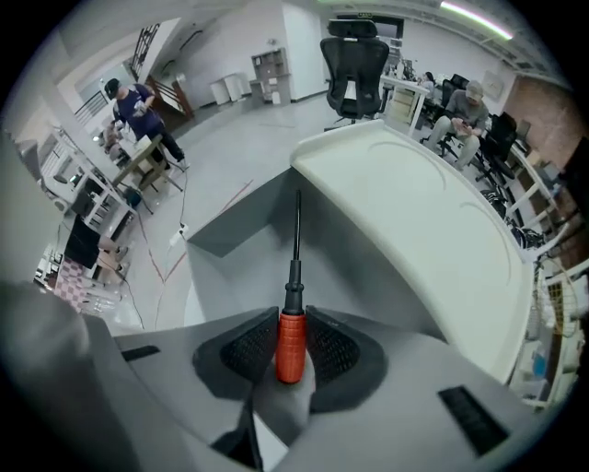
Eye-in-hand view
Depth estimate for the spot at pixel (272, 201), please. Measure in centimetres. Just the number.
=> 13.8
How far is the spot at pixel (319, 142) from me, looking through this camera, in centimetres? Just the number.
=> 10.9
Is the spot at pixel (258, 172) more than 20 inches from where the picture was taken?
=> Yes.
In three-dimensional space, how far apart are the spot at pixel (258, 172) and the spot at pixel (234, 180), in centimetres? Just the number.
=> 24.9
